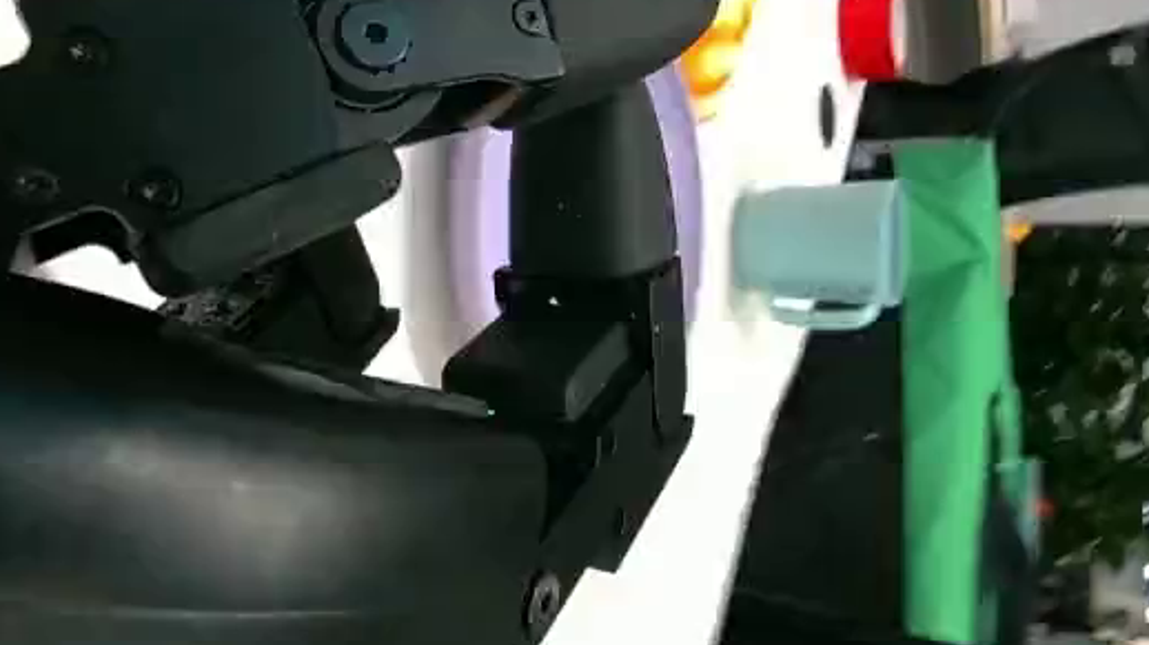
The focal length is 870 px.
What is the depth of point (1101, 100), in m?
1.291
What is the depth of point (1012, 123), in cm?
136.3
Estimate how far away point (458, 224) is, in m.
0.283
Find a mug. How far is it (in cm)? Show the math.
Pixel: (824, 251)
Opposite edges: (817, 187), (817, 329)
Size in the image = 329 − 187 = 142 px
Actual size ≈ 8.8 cm
Distance from the camera = focal length × actual size / size in the image = 870 × 8.8 / 142 = 53.9 cm
